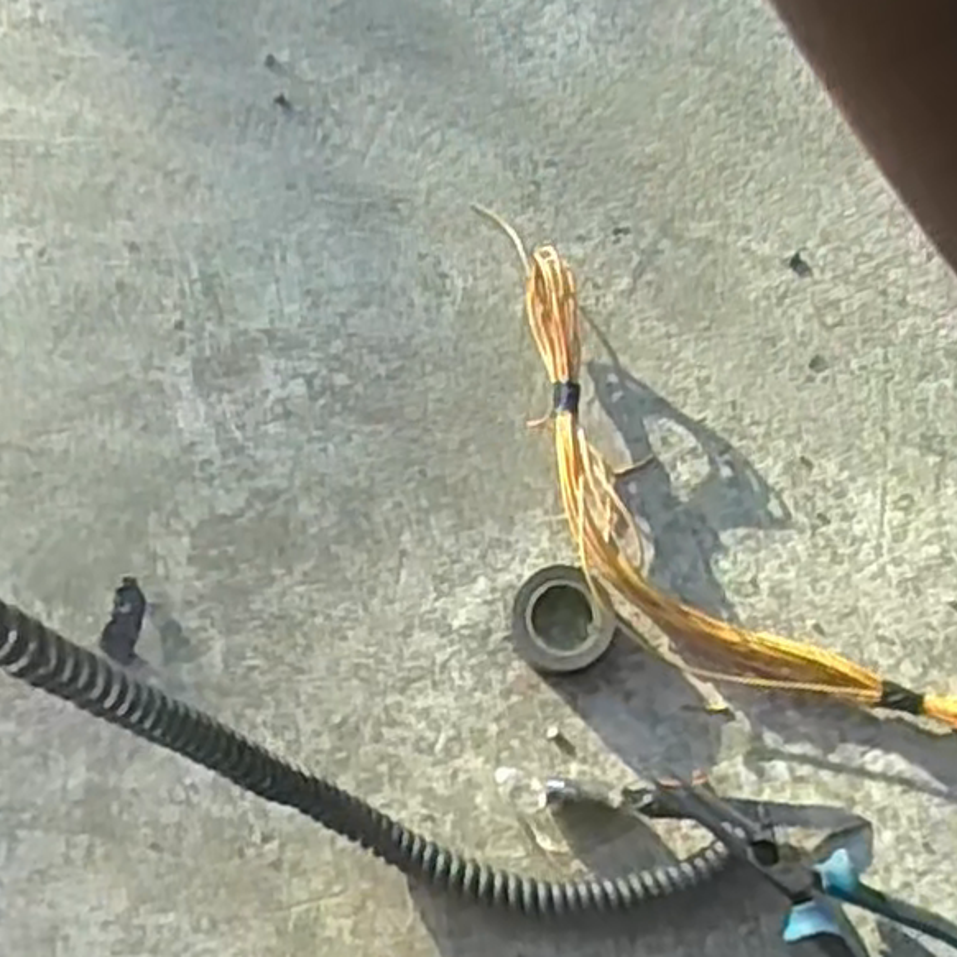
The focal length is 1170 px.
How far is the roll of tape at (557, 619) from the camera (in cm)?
61.3
